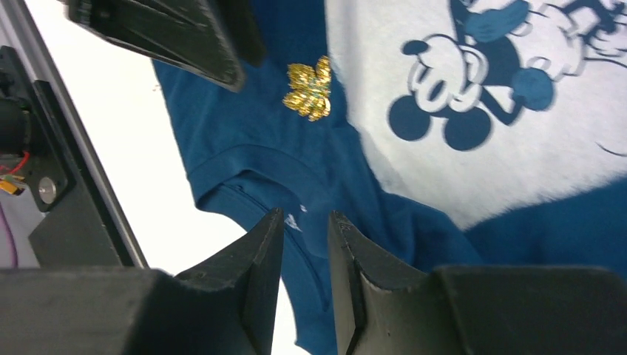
With respect to the gripper tips, the lateral displacement of the cartoon mouse @ column 531, row 48 is 4.8 in right.
The distance from the fingertips to the gold brooch @ column 305, row 100 is 4.1 in.
The cartoon mouse @ column 531, row 48 lies ahead of the gripper tips, along the gripper axis, by 3.2 in.
